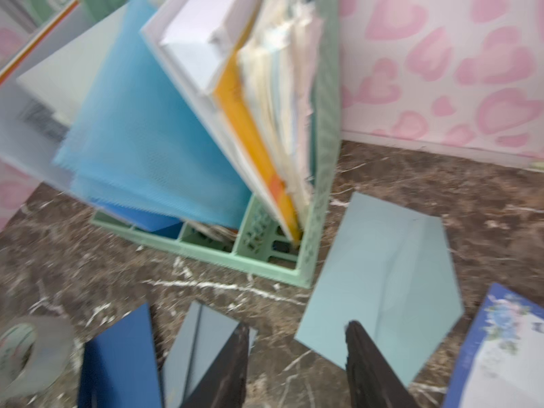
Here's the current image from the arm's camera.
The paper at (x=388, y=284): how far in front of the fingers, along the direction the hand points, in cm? About 16.8 centimeters along the axis.
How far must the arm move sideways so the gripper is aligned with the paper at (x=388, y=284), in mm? About 121 millimeters to the right, I think.
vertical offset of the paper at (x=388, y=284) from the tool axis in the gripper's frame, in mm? It's 137 millimeters down in the gripper's frame.
